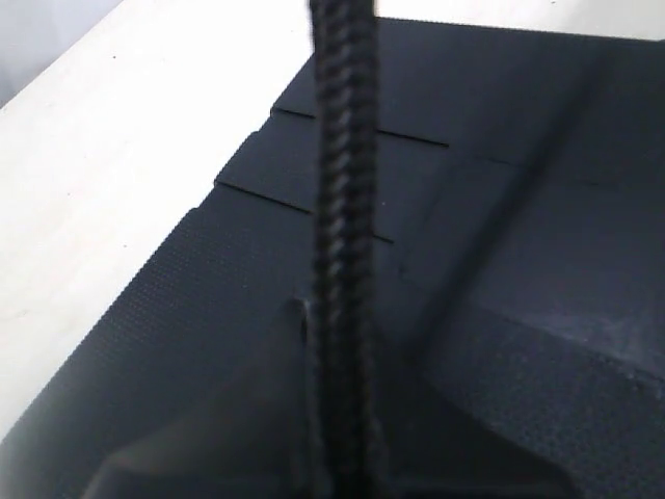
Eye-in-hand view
Prompt: How far is the surface at (490, 453) from me, looking through this camera, in cm?
Response: ~5.9cm

Prompt: Am I right that the surface at (427, 307) is closer to the camera than the surface at (188, 171), or not?
Response: yes

Prompt: Taking 35cm as the threshold, is the surface at (240, 321) beyond it from the camera?
Response: no

Prompt: How far from the camera would you say the surface at (17, 381) is, in cm?
Response: ~23.2cm

Prompt: Is the surface at (397, 329) less than 10cm away from where the picture was taken?
Response: no

Prompt: How much distance lies between the surface at (240, 321) and the surface at (17, 381), point to point, in cm?
Response: ~15.1cm

Prompt: i need the depth for the surface at (201, 228)
Give it in cm.
Response: ~17.0cm

Prompt: How distant is the surface at (397, 329) from the surface at (490, 453), in cm?
Response: ~7.1cm

